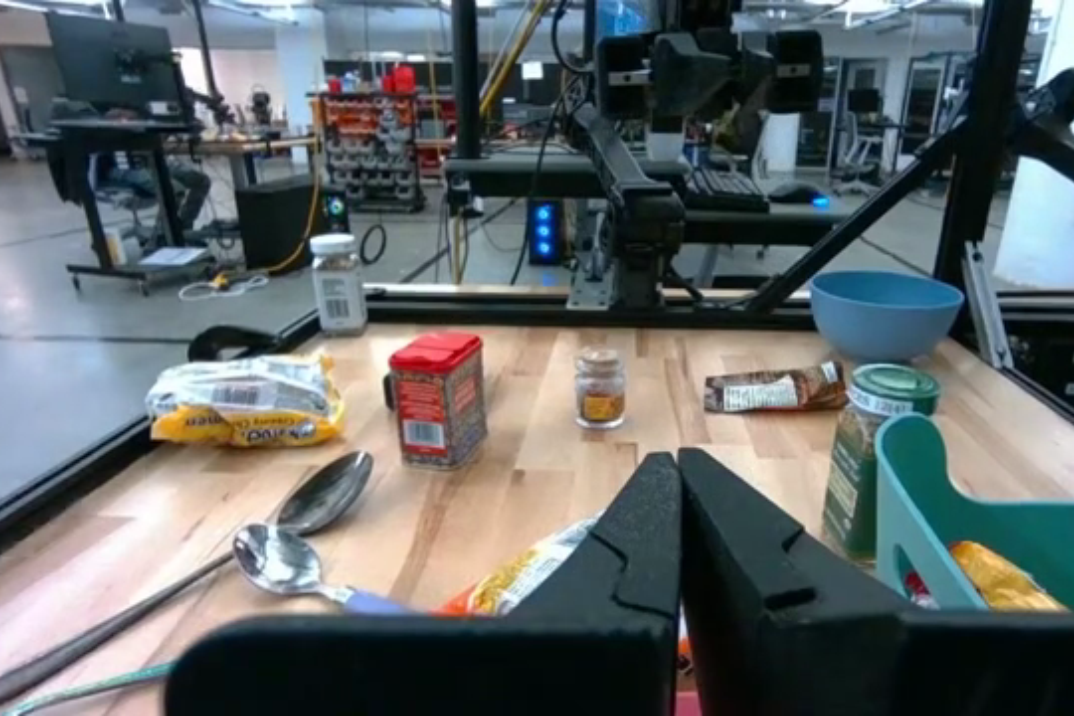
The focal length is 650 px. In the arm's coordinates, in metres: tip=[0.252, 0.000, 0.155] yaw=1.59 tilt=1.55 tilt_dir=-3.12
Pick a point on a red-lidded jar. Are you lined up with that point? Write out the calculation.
Red-lidded jar: pixel (436, 404)
Spot straight below the gripper: below the picture
Error right in the picture ≈ -0.129 m
Error up in the picture ≈ 0.305 m
Picture right, in the arm's axes = (cos(yaw), sin(yaw)) = (cos(1.59), sin(1.59)) = (-0.019, 1.000)
Picture up, in the arm's axes = (-sin(yaw), cos(yaw)) = (-1.000, -0.019)
Move = error right · picture right + error up · picture up = -0.129 · (-0.019, 1.000) + 0.305 · (-1.000, -0.019) = (-0.303, -0.135) m
Target = tip + move = (0.252, 0.000) + (-0.303, -0.135) = (-0.051, -0.135) m
Distance to move = √((-0.303)² + (-0.135)²) = 0.332 m
Lined up (within 0.02 m)? 0.332 ≥ 0.02, so no
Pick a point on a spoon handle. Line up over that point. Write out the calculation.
Spoon handle: pixel (60, 657)
Spot straight below the gripper: below the picture
Error right in the picture ≈ -0.263 m
Error up in the picture ≈ 0.129 m
Picture right, in the arm's axes = (cos(yaw), sin(yaw)) = (cos(1.59), sin(1.59)) = (-0.019, 1.000)
Picture up, in the arm's axes = (-sin(yaw), cos(yaw)) = (-1.000, -0.019)
Move = error right · picture right + error up · picture up = -0.263 · (-0.019, 1.000) + 0.129 · (-1.000, -0.019) = (-0.124, -0.265) m
Target = tip + move = (0.252, 0.000) + (-0.124, -0.265) = (0.128, -0.265) m
Distance to move = √((-0.124)² + (-0.265)²) = 0.293 m
Lined up before the move (within 0.02 m)? 0.293 ≥ 0.02, so no
